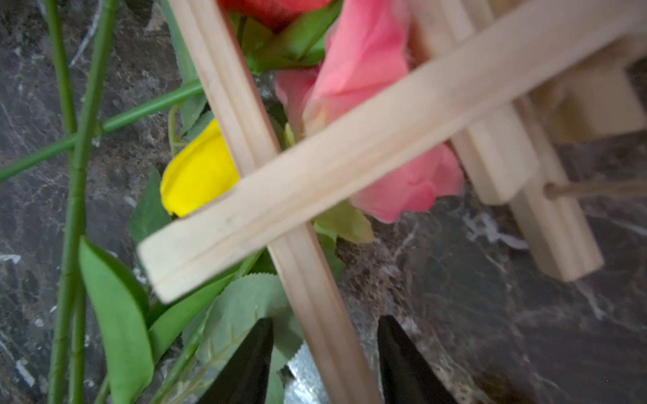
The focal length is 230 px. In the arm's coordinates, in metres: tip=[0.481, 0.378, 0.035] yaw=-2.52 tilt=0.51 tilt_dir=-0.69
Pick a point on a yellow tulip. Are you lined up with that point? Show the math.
Yellow tulip: pixel (201, 174)
Where the gripper would land: (322, 331)
Offset right in the picture ≈ -0.044 m
Offset up in the picture ≈ 0.060 m
Picture right, in the arm's axes = (cos(yaw), sin(yaw)) = (cos(-2.52), sin(-2.52)) = (-0.813, -0.582)
Picture up, in the arm's axes = (-sin(yaw), cos(yaw)) = (0.582, -0.813)
Move = offset right × picture right + offset up × picture up = -0.044 × (-0.813, -0.582) + 0.060 × (0.582, -0.813) = (0.071, -0.023) m
Goal = tip + move = (0.481, 0.378) + (0.071, -0.023) = (0.552, 0.355) m
Distance to move = √(0.071² + (-0.023)²) = 0.075 m
Lined up (within 0.02 m)? 0.075 ≥ 0.02, so no
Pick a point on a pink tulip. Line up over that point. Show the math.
Pink tulip: pixel (365, 62)
Where the gripper would land: (322, 331)
Offset right in the picture ≈ 0.016 m
Offset up in the picture ≈ 0.086 m
Picture right, in the arm's axes = (cos(yaw), sin(yaw)) = (cos(-2.52), sin(-2.52)) = (-0.813, -0.582)
Picture up, in the arm's axes = (-sin(yaw), cos(yaw)) = (0.582, -0.813)
Move = offset right × picture right + offset up × picture up = 0.016 × (-0.813, -0.582) + 0.086 × (0.582, -0.813) = (0.037, -0.079) m
Goal = tip + move = (0.481, 0.378) + (0.037, -0.079) = (0.518, 0.299) m
Distance to move = √(0.037² + (-0.079)²) = 0.087 m
Lined up before the move (within 0.02 m)? 0.087 ≥ 0.02, so no
